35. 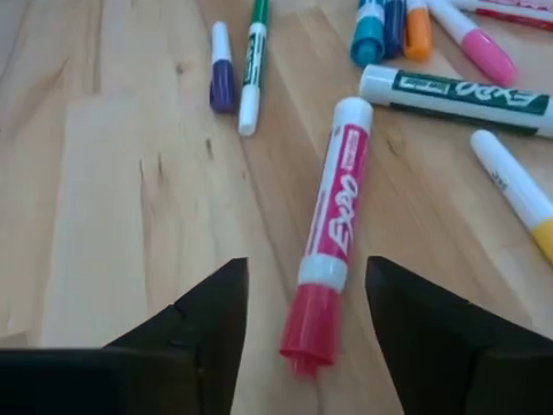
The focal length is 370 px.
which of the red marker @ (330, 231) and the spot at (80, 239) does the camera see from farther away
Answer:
the spot at (80, 239)
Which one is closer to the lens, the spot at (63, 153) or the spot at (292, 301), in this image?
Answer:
the spot at (292, 301)
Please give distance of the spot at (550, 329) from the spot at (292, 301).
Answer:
0.087 m
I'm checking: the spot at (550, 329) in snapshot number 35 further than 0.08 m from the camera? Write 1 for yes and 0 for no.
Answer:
1
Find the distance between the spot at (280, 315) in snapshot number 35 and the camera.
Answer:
0.138 m
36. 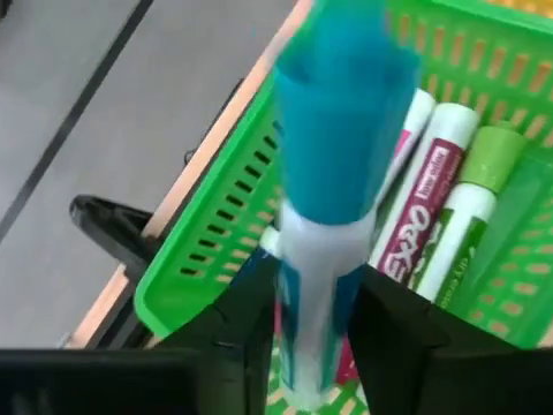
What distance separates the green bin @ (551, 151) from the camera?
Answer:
0.141 m
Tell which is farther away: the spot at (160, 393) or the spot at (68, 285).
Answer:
the spot at (68, 285)
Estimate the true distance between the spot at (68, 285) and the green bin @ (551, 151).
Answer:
1.574 m
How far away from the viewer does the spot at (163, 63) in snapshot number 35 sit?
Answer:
0.246 m
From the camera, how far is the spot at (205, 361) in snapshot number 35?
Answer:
0.063 m
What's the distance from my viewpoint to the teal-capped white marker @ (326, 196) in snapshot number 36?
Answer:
0.061 m
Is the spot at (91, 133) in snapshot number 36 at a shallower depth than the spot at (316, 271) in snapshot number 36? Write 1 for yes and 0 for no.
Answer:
0
